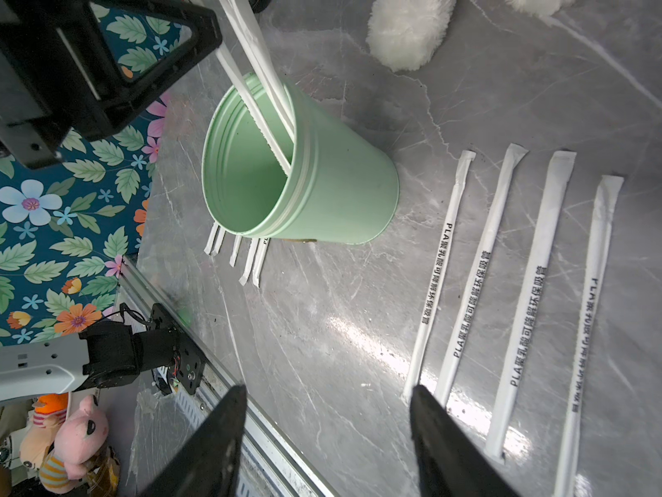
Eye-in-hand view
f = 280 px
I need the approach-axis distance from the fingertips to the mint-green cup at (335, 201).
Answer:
13.5 centimetres.
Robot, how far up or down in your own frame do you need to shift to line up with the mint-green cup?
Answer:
Up: 2.1 centimetres.
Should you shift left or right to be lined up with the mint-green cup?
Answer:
Right.
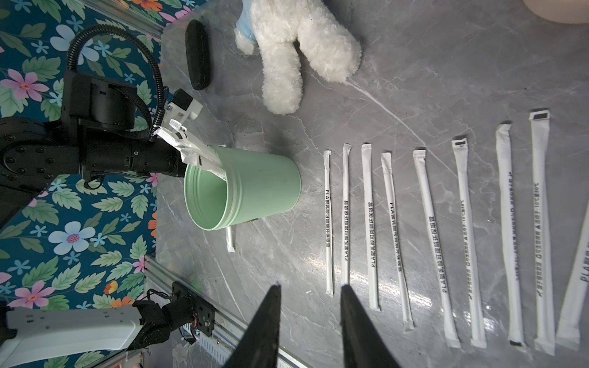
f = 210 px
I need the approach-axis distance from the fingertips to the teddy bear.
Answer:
29.9 centimetres.
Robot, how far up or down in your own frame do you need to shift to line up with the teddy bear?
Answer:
Up: 14.4 centimetres.
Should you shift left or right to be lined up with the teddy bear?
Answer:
Left.
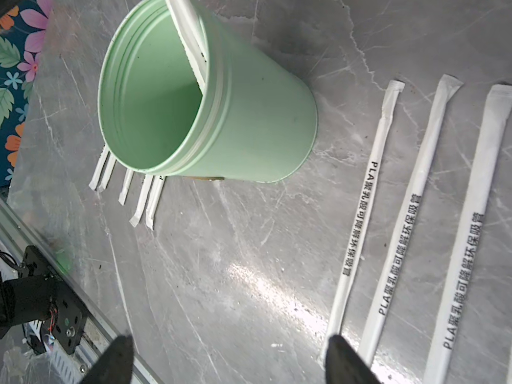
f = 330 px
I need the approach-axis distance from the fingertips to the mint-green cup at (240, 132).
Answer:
13.5 centimetres.
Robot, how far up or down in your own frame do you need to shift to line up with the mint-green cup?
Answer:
Up: 1.2 centimetres.
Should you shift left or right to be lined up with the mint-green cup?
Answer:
Right.
